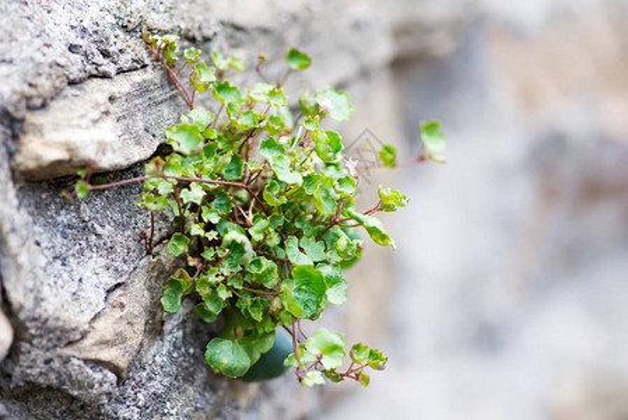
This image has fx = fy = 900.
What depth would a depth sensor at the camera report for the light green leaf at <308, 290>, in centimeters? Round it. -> roughly 47 cm
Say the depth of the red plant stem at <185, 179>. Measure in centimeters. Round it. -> roughly 46 cm
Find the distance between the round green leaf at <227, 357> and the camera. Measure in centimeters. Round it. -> roughly 48 cm
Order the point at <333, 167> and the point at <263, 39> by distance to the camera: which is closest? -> the point at <333, 167>
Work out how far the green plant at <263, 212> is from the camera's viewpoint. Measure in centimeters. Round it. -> roughly 49 cm
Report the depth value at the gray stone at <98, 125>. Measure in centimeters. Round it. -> roughly 46 cm
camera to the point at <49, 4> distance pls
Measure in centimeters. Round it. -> roughly 46 cm
